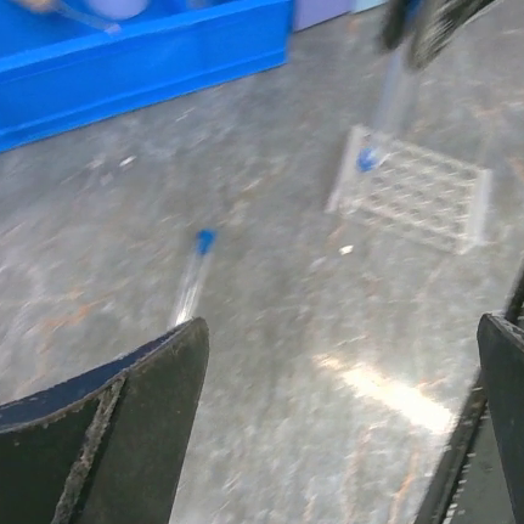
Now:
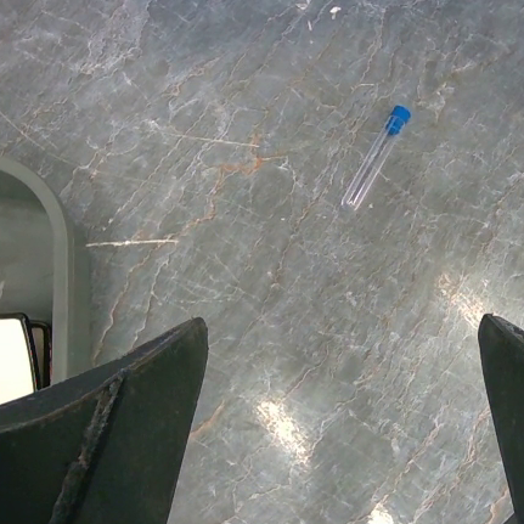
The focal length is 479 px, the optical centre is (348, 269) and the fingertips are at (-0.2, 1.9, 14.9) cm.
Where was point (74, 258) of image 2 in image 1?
out of view
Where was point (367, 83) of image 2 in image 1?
[171, 216]
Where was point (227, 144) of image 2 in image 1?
[47, 300]
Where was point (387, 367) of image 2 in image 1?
[250, 461]
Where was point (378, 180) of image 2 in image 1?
[201, 296]
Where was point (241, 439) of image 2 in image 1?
out of view
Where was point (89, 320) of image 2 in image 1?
out of view
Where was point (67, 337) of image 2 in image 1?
out of view
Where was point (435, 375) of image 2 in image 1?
[296, 452]
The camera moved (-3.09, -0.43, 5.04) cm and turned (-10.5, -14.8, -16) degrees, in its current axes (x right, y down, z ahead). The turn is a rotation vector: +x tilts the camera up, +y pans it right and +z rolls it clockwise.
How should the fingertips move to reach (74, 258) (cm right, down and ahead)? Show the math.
In image 1: out of view, so can't triangulate
Estimated depth ≈ 27.7 cm
Right of the camera ≈ -16.0 cm
Down from the camera ≈ -0.6 cm
From the fingertips = (right, down, depth) − fingertips = (-16.0, -0.6, 27.7) − (-0.2, 1.9, 14.9) = (-15.8, -2.5, 12.8) cm
Between the fingers? no
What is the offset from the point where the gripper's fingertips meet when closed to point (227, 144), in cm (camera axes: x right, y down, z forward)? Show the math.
In image 1: (47, 300)
Lens distortion: small, but the parallax is too slight for a reliable depth
Estimated depth ≈ 34.5 cm
Right of the camera = (x − centre x) × depth / focal length = (227 − 348) × 34.5 / 479 = -8.7 cm
Down from the camera = (y − centre y) × depth / focal length = (144 − 269) × 34.5 / 479 = -9.0 cm
From the fingertips = (right, down, depth) − fingertips = (-8.7, -9.0, 34.5) − (-0.2, 1.9, 14.9) = (-8.5, -10.9, 19.6) cm
Between the fingers? no
